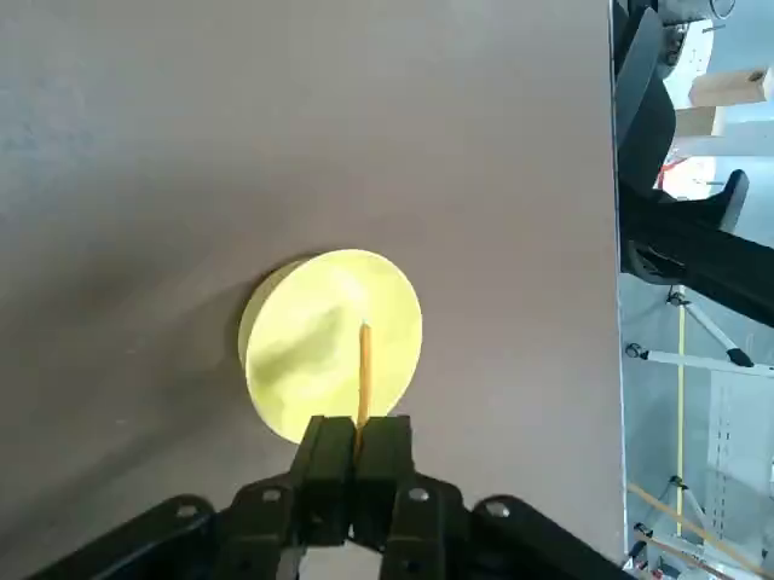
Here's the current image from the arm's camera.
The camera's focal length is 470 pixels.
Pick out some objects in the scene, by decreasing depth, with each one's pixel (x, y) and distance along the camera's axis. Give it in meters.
- wooden block: [755, 85], 1.667 m
- wooden block: [700, 121], 1.540 m
- black office chair: [665, 239], 0.794 m
- yellow round container: [299, 330], 0.302 m

